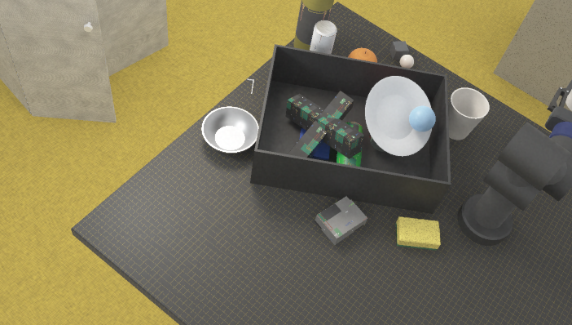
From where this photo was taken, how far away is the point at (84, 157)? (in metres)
2.36 metres
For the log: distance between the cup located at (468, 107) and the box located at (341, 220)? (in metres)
0.45 metres
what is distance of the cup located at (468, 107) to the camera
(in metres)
1.46 metres
